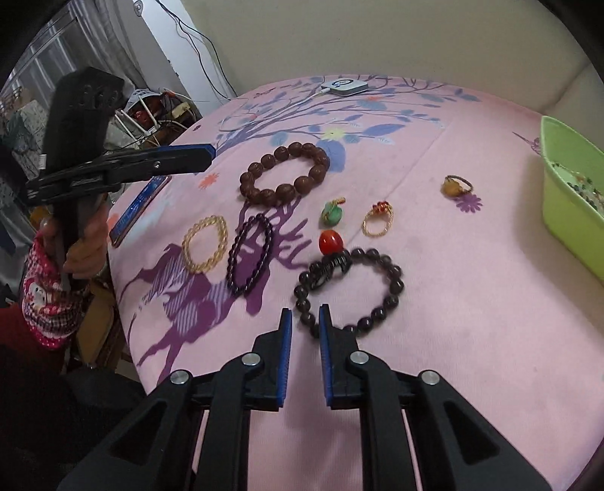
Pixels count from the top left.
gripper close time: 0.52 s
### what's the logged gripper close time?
0.52 s

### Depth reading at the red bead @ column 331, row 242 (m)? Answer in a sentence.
Its depth is about 0.140 meters.

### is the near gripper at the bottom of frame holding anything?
No, its jaws are open and nothing is held between them.

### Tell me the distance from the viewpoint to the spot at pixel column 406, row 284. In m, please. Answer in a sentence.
It's roughly 0.128 meters from the lens.

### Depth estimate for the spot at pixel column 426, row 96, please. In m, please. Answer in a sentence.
It's about 0.268 meters away.

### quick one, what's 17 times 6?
102

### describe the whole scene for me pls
A pink tablecloth with a purple deer and tree print has beaded bracelets, rings and a small green piece laid out on it. A green bin is at the right edge, and a hand holds a second black gripper on the left. Behind the table are a pale padded surface and some clutter near a curtain.

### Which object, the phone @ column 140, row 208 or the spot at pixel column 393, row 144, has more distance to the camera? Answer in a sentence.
That would be the phone @ column 140, row 208.

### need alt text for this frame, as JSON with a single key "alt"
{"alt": "Open black gripper jaws over a pink patterned tablecloth with beaded bracelets and rings"}

